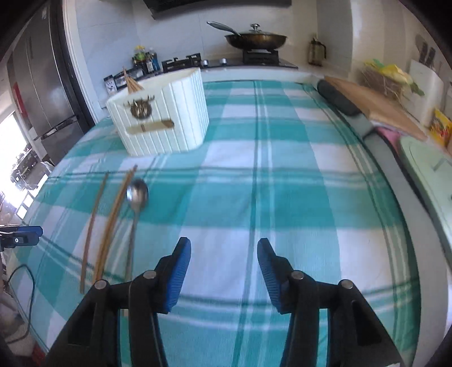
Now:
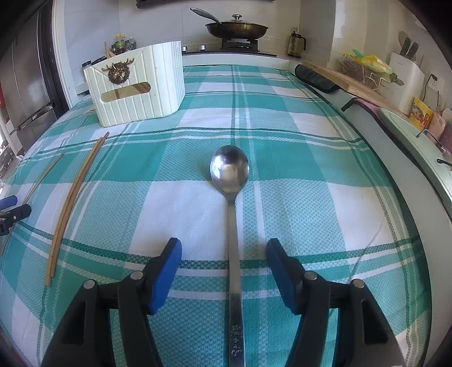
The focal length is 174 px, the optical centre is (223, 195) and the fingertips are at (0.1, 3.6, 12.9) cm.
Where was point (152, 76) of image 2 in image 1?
[175, 114]
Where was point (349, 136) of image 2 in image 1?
[367, 169]
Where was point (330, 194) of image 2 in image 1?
[337, 241]
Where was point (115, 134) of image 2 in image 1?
[144, 167]
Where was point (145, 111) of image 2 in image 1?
[170, 145]
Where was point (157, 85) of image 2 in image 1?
[180, 122]
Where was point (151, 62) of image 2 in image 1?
[172, 100]
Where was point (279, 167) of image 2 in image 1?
[295, 215]
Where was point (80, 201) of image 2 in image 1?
[117, 239]
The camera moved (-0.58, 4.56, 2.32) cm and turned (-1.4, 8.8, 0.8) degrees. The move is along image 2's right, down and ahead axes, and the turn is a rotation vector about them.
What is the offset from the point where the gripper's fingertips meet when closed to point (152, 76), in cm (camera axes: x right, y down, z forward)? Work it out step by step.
Match in image 1: (175, 114)
Lens distortion: too large to triangulate
Depth ≈ 19.1 cm
Right of the camera ≈ -10.1 cm
Down from the camera ≈ -17.2 cm
Offset = (right, down, depth) - fingertips = (-10.1, -17.2, 19.1) - (0.1, 3.6, 12.9) = (-10.2, -20.8, 6.2) cm
If I closed now, would that point be between the fingertips? no
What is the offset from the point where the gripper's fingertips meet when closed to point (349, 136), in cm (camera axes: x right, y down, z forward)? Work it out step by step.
Match in image 1: (367, 169)
Lens distortion: too large to triangulate
Depth ≈ 21.5 cm
Right of the camera ≈ 20.5 cm
Down from the camera ≈ -9.6 cm
Offset = (right, down, depth) - fingertips = (20.5, -9.6, 21.5) - (0.1, 3.6, 12.9) = (20.4, -13.2, 8.6) cm
If I closed now, would that point be between the fingertips? no
